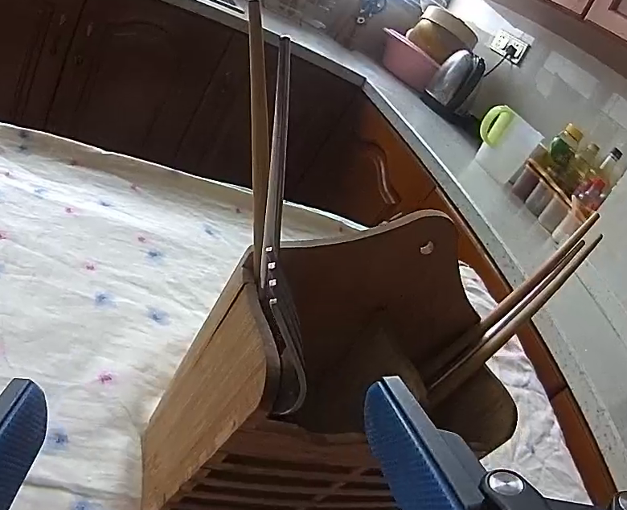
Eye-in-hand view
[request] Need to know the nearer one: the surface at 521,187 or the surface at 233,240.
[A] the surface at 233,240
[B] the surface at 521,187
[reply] A
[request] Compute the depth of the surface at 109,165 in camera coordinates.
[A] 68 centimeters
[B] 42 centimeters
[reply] B
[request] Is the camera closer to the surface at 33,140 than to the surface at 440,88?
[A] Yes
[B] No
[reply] A
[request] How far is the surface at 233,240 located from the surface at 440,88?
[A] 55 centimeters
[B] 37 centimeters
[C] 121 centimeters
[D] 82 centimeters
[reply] C
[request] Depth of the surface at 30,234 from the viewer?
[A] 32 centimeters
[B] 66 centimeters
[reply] A
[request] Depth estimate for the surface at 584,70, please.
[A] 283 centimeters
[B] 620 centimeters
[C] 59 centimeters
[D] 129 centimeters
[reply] D
